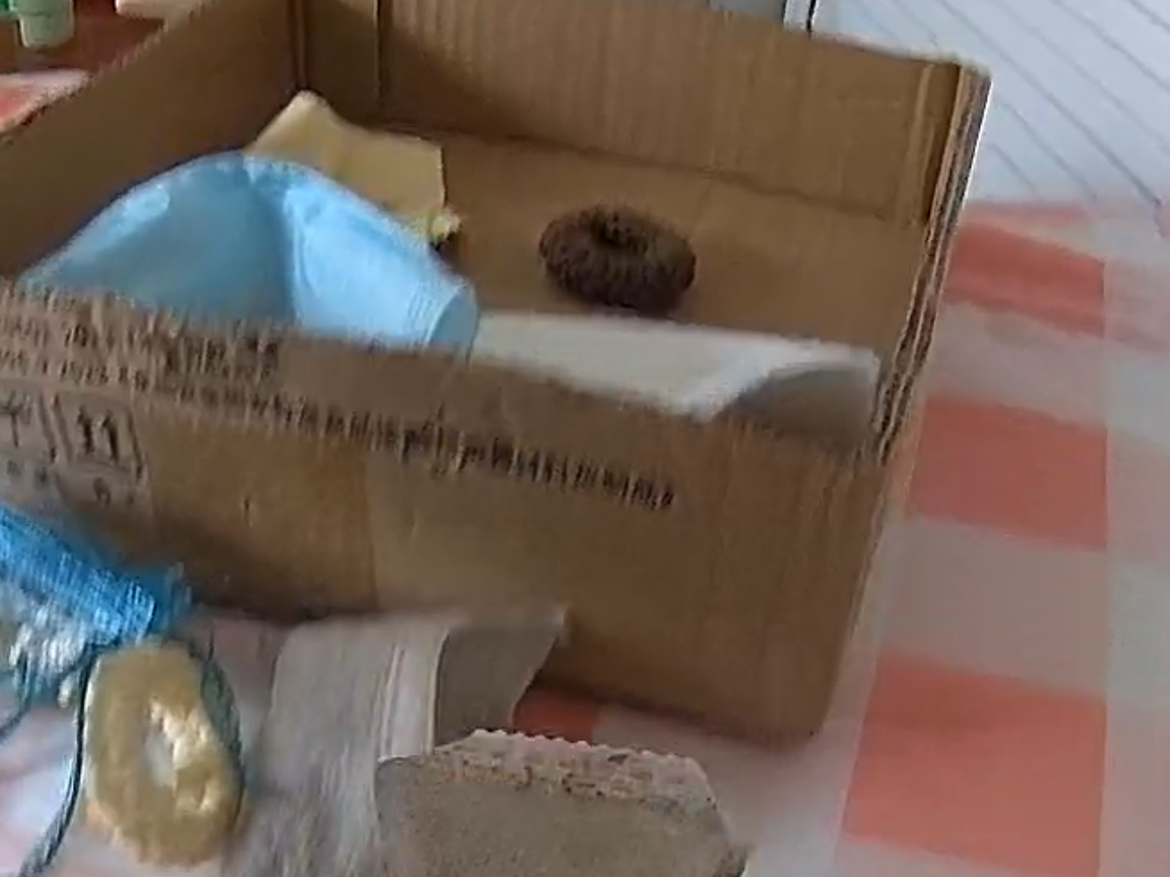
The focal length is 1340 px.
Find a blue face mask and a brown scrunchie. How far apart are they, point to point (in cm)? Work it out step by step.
Blue face mask: pixel (229, 237), depth: about 32.1 cm
Brown scrunchie: pixel (627, 262), depth: about 36.8 cm
Difference in the image plane: about 10.3 cm
Depth difference = 36.8 - 32.1 = 4.7 cm
Total distance = sqrt(difference in the image plane^2 + depth difference^2) = sqrt(10.3^2 + 4.7^2) = 11.3 cm
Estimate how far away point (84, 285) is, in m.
0.310
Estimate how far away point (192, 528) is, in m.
0.288
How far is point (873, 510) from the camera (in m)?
0.229
